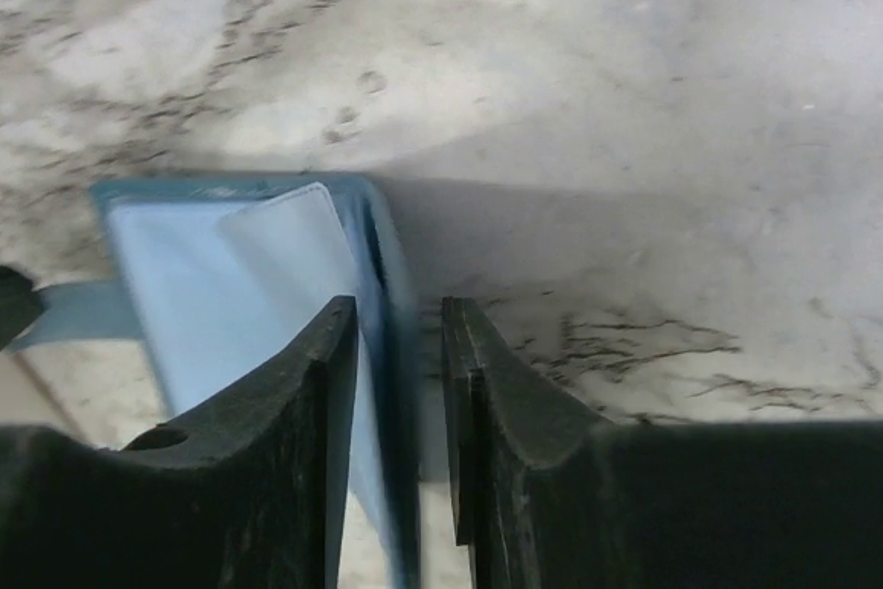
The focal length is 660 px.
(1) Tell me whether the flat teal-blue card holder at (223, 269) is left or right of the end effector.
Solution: left
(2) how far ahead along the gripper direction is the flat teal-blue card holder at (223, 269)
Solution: 2.8 cm
